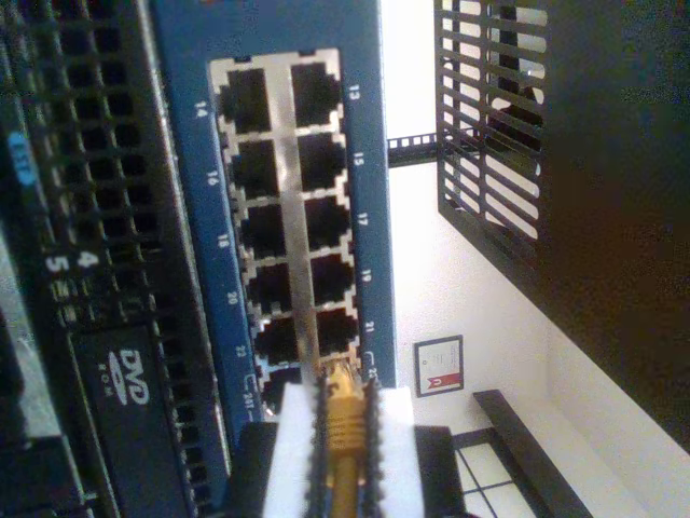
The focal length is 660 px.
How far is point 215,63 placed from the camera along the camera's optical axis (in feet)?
0.409

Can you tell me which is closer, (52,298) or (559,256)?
(52,298)

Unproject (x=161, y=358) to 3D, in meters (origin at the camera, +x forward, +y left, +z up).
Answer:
(0.134, 0.039, -0.021)

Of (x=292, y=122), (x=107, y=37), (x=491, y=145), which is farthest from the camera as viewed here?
(x=491, y=145)

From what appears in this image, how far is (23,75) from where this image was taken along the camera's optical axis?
108 mm

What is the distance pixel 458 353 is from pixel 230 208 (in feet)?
13.056

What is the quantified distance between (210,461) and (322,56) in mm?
90

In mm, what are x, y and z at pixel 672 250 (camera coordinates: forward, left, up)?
(285, -137, 2)

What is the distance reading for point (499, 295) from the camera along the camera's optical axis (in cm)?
388.0

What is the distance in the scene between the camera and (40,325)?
0.125 meters

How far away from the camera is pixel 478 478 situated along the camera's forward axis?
3.673m

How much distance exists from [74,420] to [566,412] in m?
4.152

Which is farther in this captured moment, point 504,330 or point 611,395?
point 504,330

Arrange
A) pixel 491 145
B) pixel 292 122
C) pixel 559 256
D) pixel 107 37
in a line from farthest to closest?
1. pixel 491 145
2. pixel 559 256
3. pixel 292 122
4. pixel 107 37

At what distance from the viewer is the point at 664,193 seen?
11.17 inches

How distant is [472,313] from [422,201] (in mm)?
815

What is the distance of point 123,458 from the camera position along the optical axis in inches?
5.55

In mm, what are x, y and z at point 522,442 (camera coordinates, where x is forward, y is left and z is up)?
(3811, -978, -1076)

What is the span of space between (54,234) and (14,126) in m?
0.021

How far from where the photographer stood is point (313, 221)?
0.468 feet

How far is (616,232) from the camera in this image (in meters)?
0.323

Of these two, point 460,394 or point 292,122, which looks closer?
point 292,122

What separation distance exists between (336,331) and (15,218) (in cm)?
7.2
